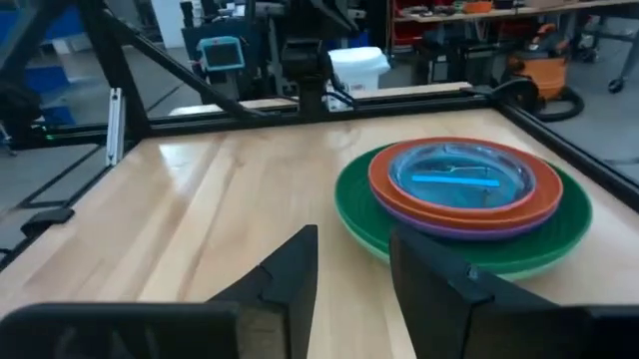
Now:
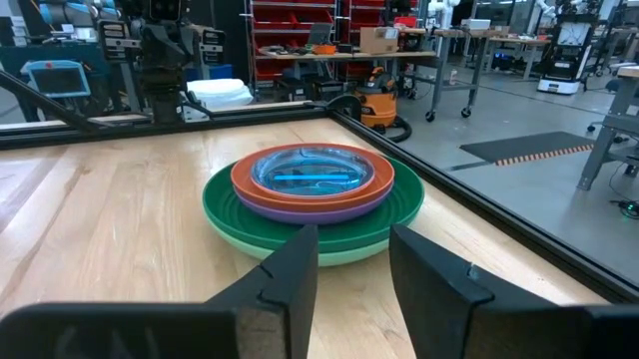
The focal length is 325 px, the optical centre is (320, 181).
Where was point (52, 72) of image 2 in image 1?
[217, 47]
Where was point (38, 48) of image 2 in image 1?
[209, 27]
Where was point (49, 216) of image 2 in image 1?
[212, 213]
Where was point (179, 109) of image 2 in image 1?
[324, 97]
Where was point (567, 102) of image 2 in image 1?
out of view
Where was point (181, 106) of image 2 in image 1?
[326, 95]
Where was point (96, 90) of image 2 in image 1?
[249, 61]
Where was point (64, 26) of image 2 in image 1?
[228, 4]
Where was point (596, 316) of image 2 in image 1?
on the gripper
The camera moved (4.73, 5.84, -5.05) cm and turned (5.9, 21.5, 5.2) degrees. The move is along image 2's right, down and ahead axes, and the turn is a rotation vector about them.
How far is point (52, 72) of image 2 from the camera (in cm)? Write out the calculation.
Match in image 1: (217, 47)
Lens distortion: small
With the camera's turn undone = (217, 47) rotated by (-5.9, -21.5, -5.2) degrees = (50, 77)
Parallax in y = 77 − 72 = 5 px, too small to triangulate
Depth by eye ≈ 253.4 cm
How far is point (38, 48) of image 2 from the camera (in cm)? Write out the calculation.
Match in image 1: (209, 27)
Lens distortion: small
With the camera's turn undone = (209, 27) rotated by (-5.9, -21.5, -5.2) degrees = (38, 54)
Parallax in y = 54 − 48 = 6 px, too small to triangulate
Depth by eye ≈ 263.4 cm
